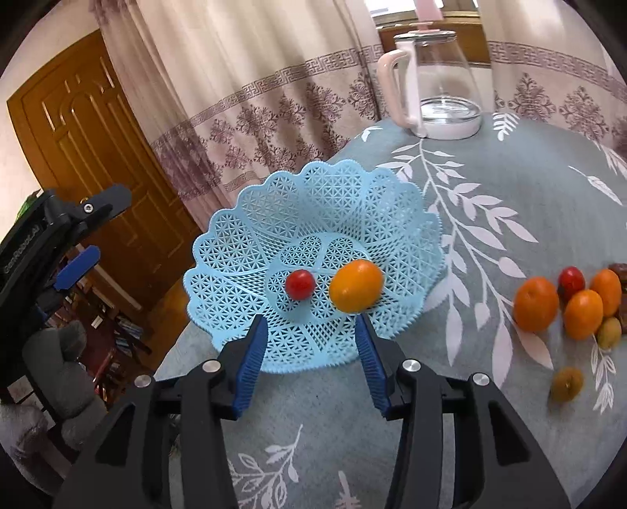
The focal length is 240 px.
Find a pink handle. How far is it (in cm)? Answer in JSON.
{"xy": [388, 85], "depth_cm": 27.2}
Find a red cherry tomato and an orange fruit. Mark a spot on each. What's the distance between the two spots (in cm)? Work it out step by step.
Red cherry tomato: at (300, 284), depth ≈ 19.5 cm
Orange fruit: at (356, 286), depth ≈ 17.3 cm
Difference across the image ≈ 4.1 cm
Depth difference = 19.5 - 17.3 = 2.2 cm
Distance = √(difference across the image² + depth difference²) = √(4.1² + 2.2²) = 4.7 cm
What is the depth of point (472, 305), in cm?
15.6
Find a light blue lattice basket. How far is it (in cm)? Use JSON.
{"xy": [243, 251], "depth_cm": 25.1}
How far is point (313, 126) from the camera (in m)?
0.665
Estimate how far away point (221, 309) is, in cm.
19.4
